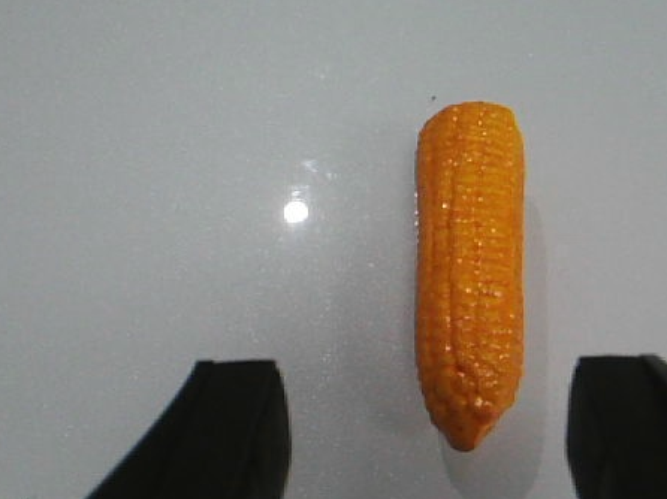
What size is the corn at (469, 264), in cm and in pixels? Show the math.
True size: about 13.2 cm
Edges: (468, 450), (471, 102)
Size in pixels = sqrt((471 - 468)^2 + (450 - 102)^2) = 348 px
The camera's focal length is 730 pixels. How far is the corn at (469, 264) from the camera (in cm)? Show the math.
Distance from the camera = focal length * true size / size in pixels = 730 * 13.2 / 348 = 27.7 cm
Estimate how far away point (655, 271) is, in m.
0.30
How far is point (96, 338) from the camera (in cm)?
29.2
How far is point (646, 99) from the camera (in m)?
0.34
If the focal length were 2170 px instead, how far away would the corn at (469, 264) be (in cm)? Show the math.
Distance from the camera = focal length * true size / size in pixels = 2170 * 13.2 / 348 = 82.3 cm
